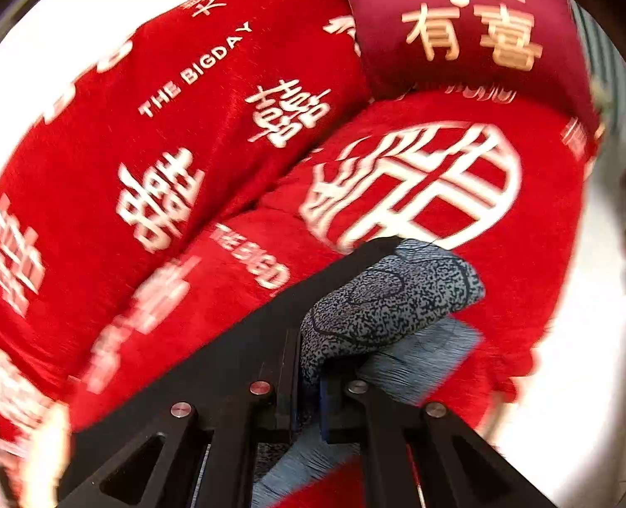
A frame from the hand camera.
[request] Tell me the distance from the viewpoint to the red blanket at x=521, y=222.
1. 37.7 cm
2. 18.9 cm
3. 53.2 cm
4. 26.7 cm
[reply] 2. 18.9 cm
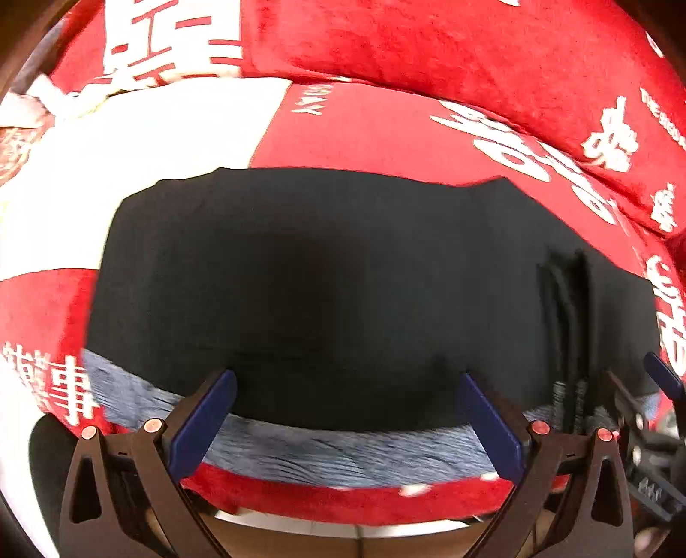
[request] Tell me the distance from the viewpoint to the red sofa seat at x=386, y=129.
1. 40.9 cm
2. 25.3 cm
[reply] 2. 25.3 cm
